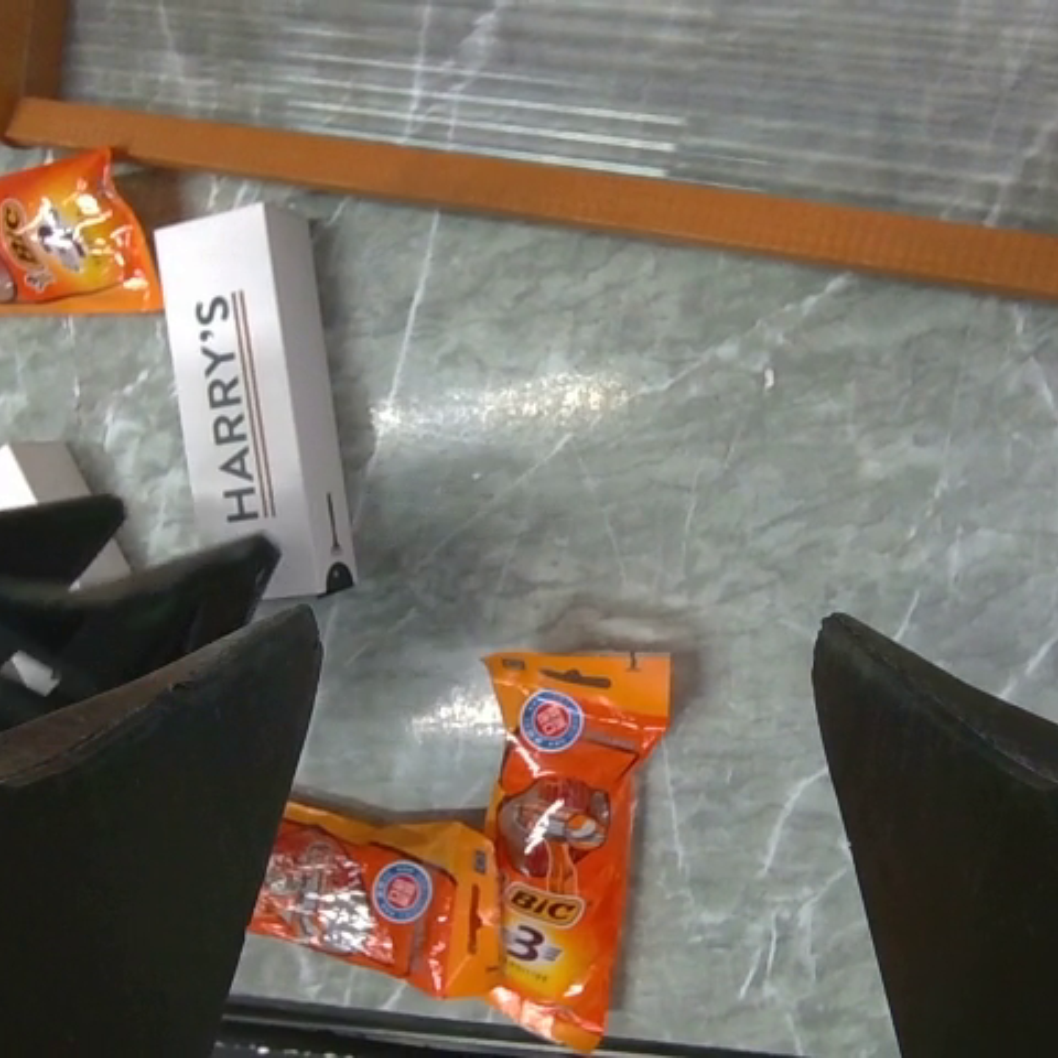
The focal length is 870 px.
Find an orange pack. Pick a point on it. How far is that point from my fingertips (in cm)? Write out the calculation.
Where the fingertips would meet: at (558, 632), depth ≈ 14.9 cm
Orange pack: at (400, 898), depth ≈ 37.1 cm
Ahead = object depth − fingertip depth = 37.1 − 14.9 = 22.2 cm
Right of the fingertips ≈ -7.6 cm
Down from the fingertips ≈ 14.2 cm
Total distance = √(ahead² + right² + down²) = √(22.2² + (-7.6)² + 14.2²) = 27.4 cm
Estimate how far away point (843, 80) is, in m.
0.321
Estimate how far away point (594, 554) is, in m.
0.364
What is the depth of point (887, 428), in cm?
32.8
